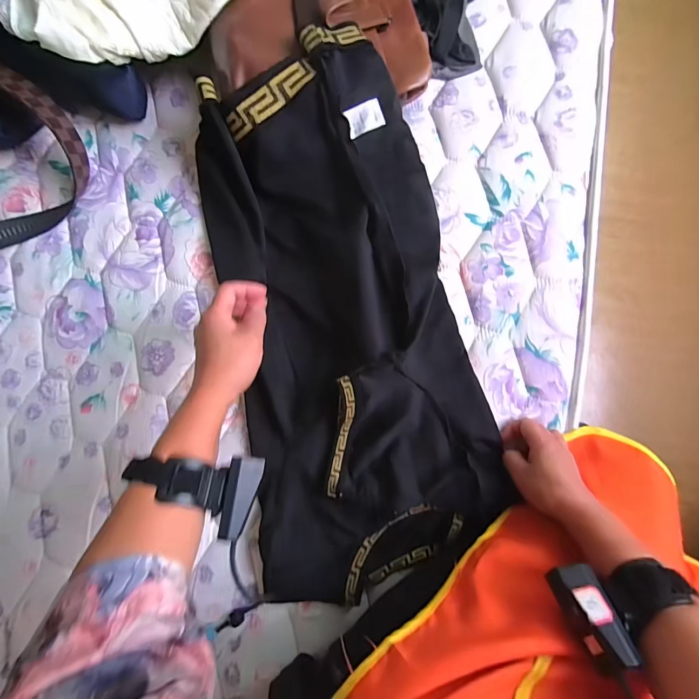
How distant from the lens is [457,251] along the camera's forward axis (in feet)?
1.590

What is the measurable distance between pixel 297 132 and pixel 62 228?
1.191 ft

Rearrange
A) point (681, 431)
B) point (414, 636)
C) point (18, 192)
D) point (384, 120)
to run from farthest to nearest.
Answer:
point (681, 431) > point (18, 192) > point (384, 120) > point (414, 636)

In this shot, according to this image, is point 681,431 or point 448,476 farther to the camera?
point 681,431

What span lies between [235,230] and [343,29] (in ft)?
0.860

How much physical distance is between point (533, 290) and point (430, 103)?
0.971ft

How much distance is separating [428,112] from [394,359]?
0.357 meters

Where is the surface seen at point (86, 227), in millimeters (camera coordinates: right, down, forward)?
(-368, -170, 515)

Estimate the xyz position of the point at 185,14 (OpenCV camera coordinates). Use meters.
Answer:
(-0.200, -0.408, 0.448)

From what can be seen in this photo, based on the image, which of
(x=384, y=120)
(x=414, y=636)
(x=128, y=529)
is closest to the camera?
(x=128, y=529)

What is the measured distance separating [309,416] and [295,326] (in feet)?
0.374

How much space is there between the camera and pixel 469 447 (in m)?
0.432

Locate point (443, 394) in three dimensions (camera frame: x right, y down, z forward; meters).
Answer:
(0.112, 0.053, 0.438)

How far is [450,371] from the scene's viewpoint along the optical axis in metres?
0.444

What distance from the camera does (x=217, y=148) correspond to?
44.9 centimetres

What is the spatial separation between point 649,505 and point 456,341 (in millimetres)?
263

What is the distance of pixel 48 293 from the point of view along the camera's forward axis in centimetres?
50.8

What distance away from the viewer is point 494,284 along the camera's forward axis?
472mm

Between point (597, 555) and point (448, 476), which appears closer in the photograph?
point (597, 555)

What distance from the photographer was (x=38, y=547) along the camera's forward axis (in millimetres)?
459

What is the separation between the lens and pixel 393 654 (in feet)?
1.003

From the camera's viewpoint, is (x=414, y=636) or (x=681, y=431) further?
(x=681, y=431)

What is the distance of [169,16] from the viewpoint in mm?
446
